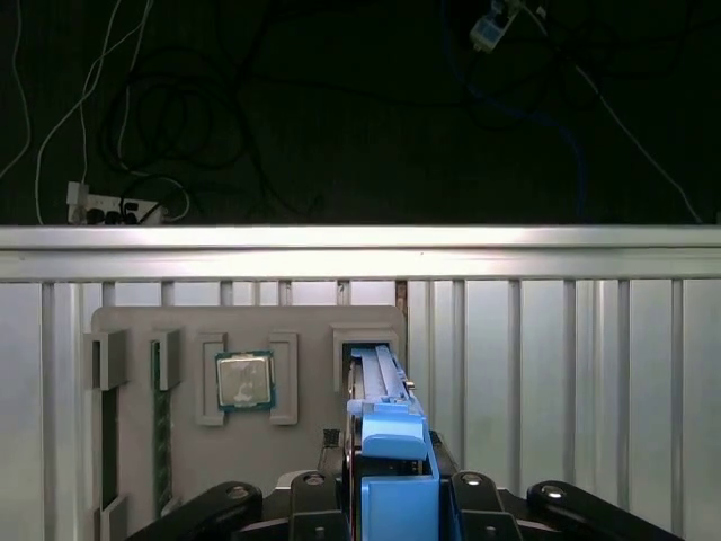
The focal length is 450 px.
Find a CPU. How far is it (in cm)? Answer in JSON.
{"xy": [245, 380], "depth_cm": 28.3}
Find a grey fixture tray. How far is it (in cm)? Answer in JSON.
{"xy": [305, 321], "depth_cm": 29.4}
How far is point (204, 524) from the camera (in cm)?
9.2
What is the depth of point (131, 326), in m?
0.288
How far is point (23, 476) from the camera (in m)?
0.296
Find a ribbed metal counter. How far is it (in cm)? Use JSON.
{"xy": [563, 373], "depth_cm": 31.2}
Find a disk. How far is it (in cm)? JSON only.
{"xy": [383, 384], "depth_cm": 17.5}
